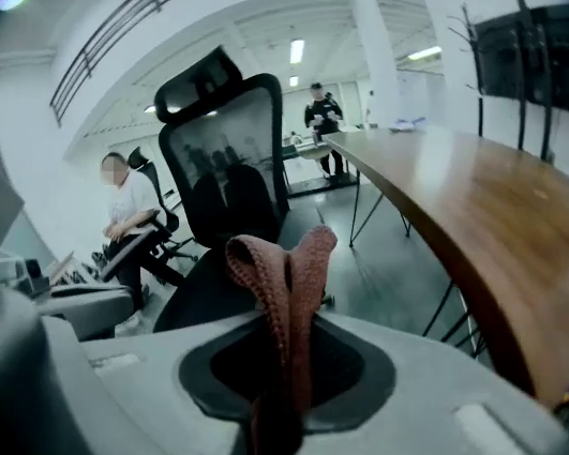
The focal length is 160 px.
Tell me how far into the scene the spot at column 378, row 322 sits, measured from the camera. Use centimetres.
64.6 centimetres.
I want to know how far the spot at column 160, row 116 is from the camera. Use centimetres.
43.3 centimetres.
Range to the spot at column 337, row 145 in centimetres?
51.1 centimetres.
Depth of the spot at column 198, row 291 from the viewer in centimetres?
50.9 centimetres.
Please identify which of the spot at column 378, row 217 and the spot at column 311, row 195 is nearest the camera.
The spot at column 378, row 217.
